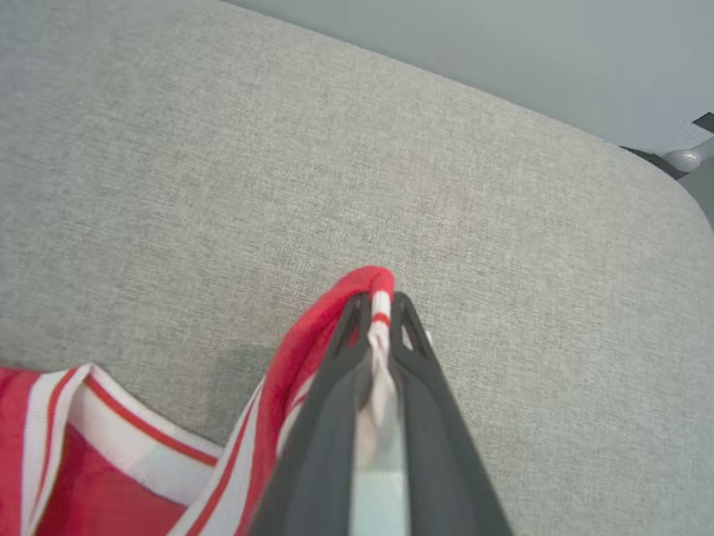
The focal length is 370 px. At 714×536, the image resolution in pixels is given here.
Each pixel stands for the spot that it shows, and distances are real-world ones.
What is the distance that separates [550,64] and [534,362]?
0.34 metres

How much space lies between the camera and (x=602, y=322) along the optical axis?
20.0cm

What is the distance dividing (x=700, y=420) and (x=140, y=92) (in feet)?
1.18

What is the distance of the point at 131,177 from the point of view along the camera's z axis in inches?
6.46

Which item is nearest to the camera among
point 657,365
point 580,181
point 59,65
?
point 59,65

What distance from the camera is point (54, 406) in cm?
12.8

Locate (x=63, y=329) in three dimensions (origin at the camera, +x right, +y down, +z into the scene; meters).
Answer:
(-0.115, 0.024, 0.142)

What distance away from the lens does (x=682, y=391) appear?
20.5 cm

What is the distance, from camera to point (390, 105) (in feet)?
0.70

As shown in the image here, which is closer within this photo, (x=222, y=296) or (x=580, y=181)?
(x=222, y=296)

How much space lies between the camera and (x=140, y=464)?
5.28 inches

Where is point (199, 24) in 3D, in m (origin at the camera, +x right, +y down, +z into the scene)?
(-0.089, -0.139, 0.205)

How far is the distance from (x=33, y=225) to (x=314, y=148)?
0.418 ft

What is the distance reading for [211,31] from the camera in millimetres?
204

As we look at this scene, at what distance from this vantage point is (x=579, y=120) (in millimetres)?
430

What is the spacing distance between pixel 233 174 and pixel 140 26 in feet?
0.35

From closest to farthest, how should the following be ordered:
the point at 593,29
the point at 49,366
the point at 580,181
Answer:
the point at 49,366
the point at 580,181
the point at 593,29

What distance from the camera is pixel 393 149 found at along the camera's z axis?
0.20 m

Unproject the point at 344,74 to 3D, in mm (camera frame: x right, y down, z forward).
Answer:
(-7, -114, 215)

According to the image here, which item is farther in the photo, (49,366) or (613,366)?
(613,366)

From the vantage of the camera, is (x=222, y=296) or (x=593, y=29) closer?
(x=222, y=296)

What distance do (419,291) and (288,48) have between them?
16.2 cm

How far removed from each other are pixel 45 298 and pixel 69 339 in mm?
20
